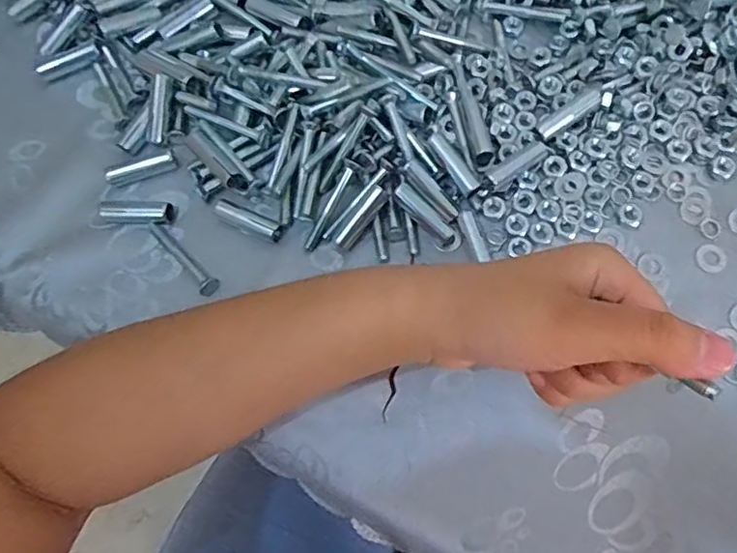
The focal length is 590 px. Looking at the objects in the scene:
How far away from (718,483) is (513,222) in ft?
0.541

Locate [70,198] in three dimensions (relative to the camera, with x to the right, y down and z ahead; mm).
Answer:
(-171, -45, 354)

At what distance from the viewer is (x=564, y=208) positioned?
1.045 feet

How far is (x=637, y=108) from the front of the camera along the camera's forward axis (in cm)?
32.8

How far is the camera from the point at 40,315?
0.346 m

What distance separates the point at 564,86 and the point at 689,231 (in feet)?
0.362

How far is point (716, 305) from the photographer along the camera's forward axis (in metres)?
0.297

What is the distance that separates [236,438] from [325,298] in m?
0.085

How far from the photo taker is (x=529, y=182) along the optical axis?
32.6cm

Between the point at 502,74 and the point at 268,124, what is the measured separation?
5.65 inches

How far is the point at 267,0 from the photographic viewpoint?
0.384 meters

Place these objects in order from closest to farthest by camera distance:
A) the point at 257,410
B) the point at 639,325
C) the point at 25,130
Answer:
the point at 639,325, the point at 257,410, the point at 25,130

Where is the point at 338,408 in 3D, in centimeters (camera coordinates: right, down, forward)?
(-1.5, 6.7, 30.1)

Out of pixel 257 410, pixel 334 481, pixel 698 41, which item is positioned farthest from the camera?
pixel 698 41

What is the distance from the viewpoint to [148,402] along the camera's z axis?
10.33 inches

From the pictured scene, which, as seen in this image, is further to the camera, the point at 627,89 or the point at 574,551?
the point at 627,89

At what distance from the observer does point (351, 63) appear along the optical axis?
367 mm

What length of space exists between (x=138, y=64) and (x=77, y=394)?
21.4 cm

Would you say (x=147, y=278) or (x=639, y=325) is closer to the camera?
(x=639, y=325)

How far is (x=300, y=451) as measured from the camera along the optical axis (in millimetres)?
300

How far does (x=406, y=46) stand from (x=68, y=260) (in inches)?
9.03

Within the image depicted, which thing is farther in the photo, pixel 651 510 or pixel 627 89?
pixel 627 89

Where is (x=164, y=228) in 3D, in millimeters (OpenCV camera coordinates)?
(-116, -27, 346)
